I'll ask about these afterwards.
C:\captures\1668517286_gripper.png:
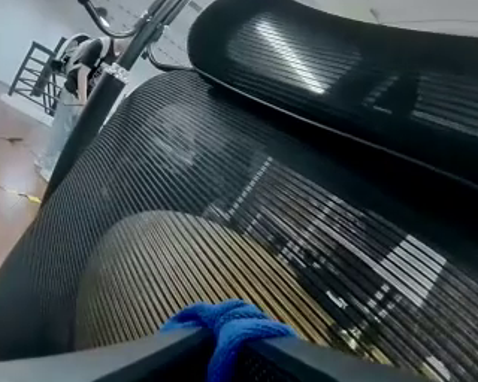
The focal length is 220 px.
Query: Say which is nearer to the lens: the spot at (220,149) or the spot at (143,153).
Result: spot at (220,149)
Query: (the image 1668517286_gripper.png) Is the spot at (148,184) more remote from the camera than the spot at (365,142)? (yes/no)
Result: yes
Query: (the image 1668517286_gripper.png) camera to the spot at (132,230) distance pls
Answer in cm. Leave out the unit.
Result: 18.2
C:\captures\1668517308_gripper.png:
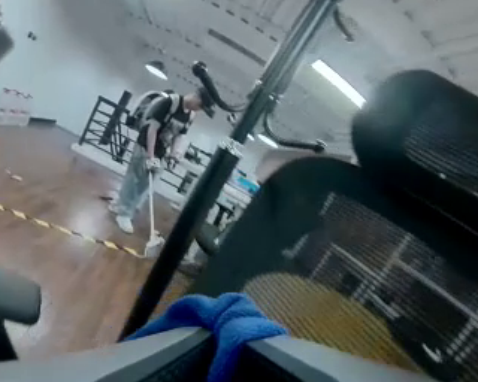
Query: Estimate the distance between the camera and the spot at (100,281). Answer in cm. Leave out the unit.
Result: 115.1
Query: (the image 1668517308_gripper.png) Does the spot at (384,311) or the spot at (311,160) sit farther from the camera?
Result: spot at (311,160)
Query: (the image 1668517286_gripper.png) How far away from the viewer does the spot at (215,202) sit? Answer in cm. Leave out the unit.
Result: 16.2
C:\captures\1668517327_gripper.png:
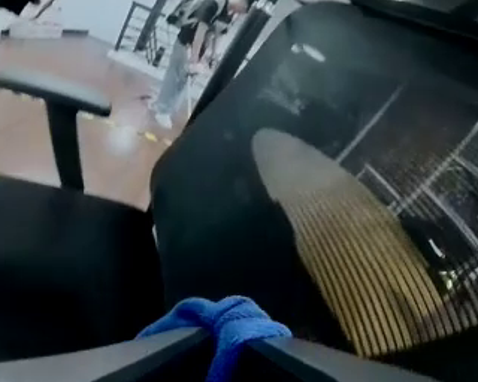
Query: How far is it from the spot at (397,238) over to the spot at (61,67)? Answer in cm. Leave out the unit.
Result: 309.1
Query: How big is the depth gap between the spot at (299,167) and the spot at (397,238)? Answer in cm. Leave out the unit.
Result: 8.8
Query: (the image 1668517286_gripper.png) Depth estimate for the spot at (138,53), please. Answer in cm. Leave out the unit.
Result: 37.6
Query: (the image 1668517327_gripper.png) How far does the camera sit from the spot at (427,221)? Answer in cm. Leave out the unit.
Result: 14.2
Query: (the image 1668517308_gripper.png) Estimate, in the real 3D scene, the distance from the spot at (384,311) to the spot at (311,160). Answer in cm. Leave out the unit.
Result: 19.3
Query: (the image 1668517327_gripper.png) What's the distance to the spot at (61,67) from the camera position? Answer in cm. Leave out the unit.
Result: 194.8
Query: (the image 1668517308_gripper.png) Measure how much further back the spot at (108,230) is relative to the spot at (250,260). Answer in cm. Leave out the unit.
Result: 144.8
